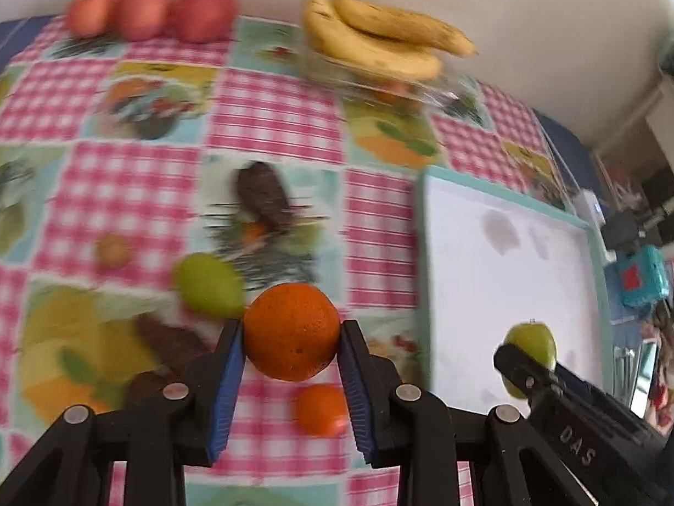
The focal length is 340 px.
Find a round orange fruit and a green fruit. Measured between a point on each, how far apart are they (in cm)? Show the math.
Round orange fruit: at (292, 324), depth: about 10.6 cm
Green fruit: at (209, 287), depth: about 19.6 cm
Gap across the image: about 4.8 cm
Depth gap = 19.6 - 10.6 = 9.0 cm
Total distance = sqrt(gap across the image^2 + depth gap^2) = sqrt(4.8^2 + 9.0^2) = 10.2 cm
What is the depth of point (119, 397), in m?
0.183
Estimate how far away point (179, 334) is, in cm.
18.8
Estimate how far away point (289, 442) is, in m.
0.193
